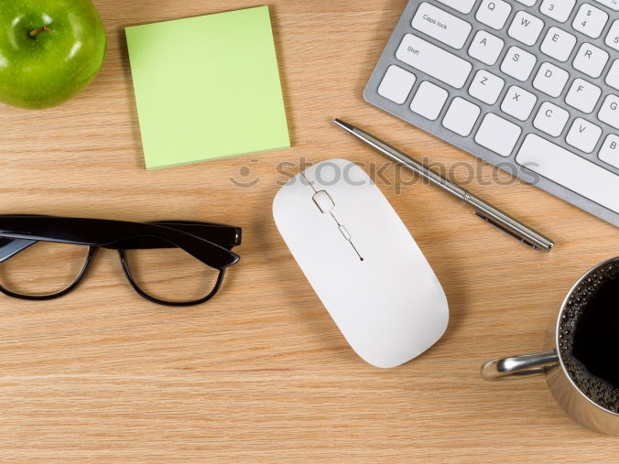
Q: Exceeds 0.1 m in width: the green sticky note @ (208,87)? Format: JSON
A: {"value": false}
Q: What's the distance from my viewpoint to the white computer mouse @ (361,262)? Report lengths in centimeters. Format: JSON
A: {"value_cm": 50}
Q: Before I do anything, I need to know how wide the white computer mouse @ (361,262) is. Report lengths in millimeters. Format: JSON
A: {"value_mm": 57}
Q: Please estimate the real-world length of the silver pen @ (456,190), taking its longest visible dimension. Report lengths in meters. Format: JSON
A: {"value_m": 0.13}
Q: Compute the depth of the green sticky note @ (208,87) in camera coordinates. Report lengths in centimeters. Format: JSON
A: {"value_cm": 52}
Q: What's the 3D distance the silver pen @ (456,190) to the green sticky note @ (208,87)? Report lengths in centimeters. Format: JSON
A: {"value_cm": 14}
